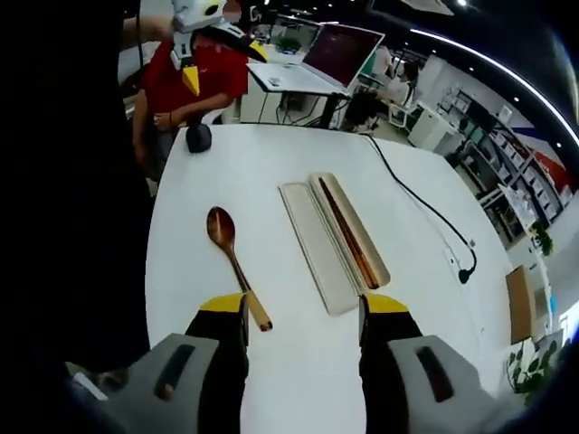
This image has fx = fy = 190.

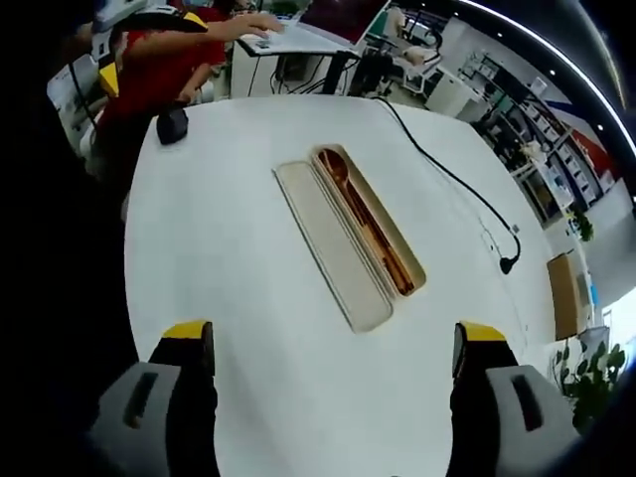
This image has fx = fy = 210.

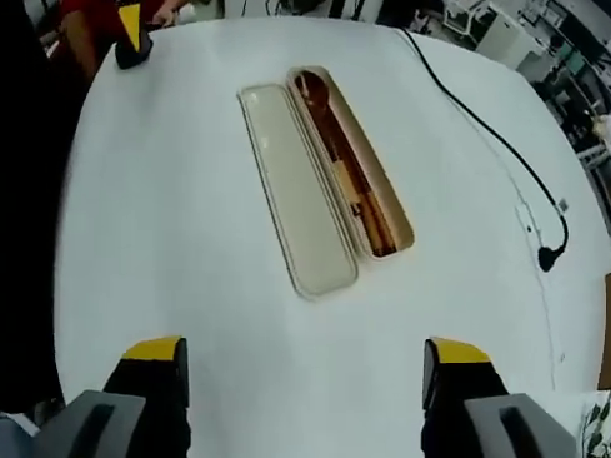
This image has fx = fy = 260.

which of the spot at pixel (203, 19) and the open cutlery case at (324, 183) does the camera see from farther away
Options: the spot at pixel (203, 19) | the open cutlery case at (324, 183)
the spot at pixel (203, 19)
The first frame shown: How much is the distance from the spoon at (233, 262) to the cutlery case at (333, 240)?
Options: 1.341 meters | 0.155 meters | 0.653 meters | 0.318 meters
0.155 meters
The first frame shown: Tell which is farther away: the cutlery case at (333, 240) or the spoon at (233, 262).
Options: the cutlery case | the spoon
the cutlery case
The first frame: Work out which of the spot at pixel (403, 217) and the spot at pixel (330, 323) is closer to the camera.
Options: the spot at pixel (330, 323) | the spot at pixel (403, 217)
the spot at pixel (330, 323)
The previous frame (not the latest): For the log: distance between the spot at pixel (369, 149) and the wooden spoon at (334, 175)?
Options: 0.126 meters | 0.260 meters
0.126 meters
